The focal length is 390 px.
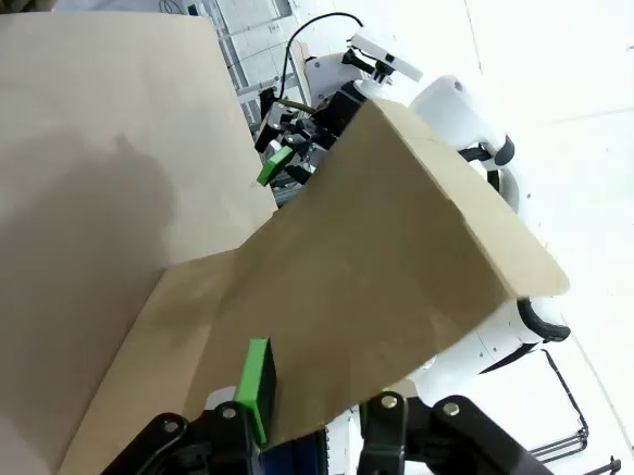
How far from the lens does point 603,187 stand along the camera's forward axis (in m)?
3.812

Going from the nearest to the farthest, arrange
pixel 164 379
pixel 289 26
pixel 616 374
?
pixel 164 379 < pixel 616 374 < pixel 289 26

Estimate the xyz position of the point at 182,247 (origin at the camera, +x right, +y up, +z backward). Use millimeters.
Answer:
(-146, -10, -410)

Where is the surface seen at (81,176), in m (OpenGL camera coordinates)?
(-0.184, 0.049, -0.268)

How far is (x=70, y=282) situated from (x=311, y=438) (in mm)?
218

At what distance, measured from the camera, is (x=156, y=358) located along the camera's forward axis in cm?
24.0

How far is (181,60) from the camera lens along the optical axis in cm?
50.3

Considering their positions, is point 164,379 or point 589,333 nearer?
point 164,379

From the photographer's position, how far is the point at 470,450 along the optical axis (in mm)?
91

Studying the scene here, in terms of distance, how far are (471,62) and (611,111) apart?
1.770 meters

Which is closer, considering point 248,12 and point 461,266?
point 461,266

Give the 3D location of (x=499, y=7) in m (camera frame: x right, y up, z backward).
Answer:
(1.749, 2.217, -3.047)

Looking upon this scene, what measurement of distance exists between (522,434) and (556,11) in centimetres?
378.8

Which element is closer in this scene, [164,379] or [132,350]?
[164,379]

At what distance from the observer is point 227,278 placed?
29.0cm

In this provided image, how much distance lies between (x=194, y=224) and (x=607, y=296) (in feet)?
12.406

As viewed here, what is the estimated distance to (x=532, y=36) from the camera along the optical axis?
10.252 ft

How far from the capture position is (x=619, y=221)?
3.542 metres

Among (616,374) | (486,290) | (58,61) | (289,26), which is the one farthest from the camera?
(289,26)

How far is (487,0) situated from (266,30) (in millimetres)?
2111

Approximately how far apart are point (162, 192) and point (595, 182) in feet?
15.995

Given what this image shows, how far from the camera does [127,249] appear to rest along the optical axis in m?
0.314

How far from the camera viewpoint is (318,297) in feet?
0.578
